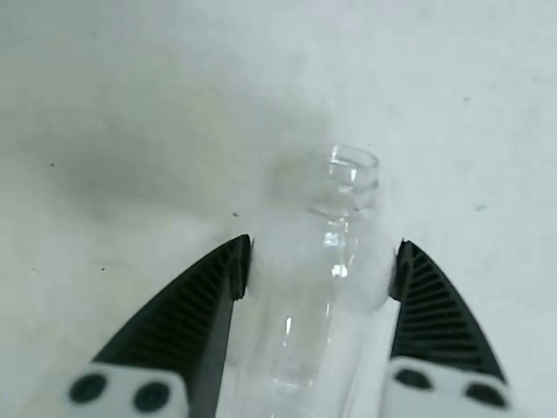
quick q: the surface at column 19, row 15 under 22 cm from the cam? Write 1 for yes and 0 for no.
1

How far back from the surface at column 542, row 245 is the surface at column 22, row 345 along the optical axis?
2.6 cm

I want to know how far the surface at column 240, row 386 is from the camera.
15.8 cm

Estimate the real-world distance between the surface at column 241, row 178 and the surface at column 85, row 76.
5.5 cm

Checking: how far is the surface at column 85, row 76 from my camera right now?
11.6 cm

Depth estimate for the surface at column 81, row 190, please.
13.1 cm

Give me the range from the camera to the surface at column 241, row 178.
12.8 cm

